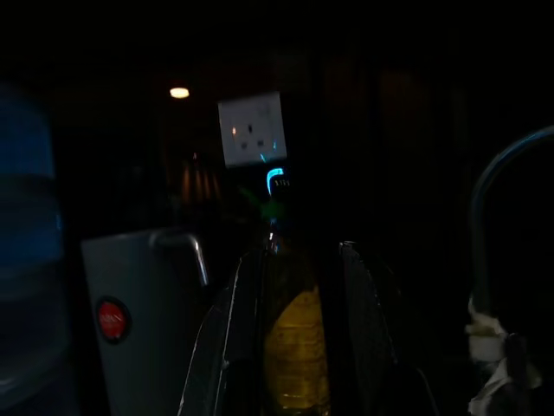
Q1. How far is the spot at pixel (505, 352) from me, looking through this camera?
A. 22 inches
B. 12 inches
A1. B

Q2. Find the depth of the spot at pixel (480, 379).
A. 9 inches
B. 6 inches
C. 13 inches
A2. C

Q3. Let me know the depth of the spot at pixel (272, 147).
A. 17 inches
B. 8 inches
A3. A

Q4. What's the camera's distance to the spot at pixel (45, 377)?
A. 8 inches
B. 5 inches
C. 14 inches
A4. C

